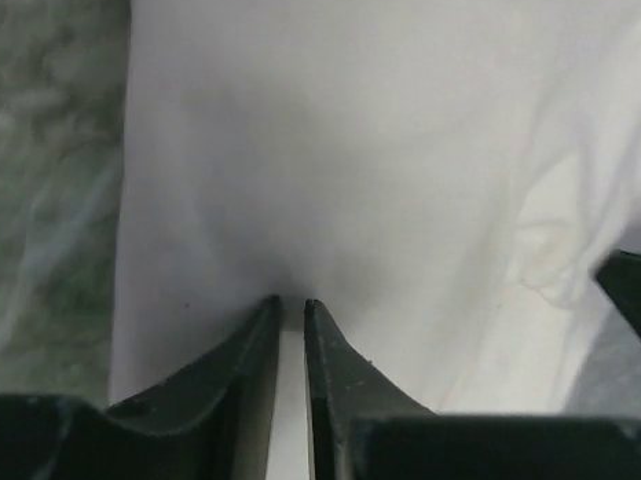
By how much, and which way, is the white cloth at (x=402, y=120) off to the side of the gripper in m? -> right 0.029
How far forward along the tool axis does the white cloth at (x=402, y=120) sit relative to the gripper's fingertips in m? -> 0.030
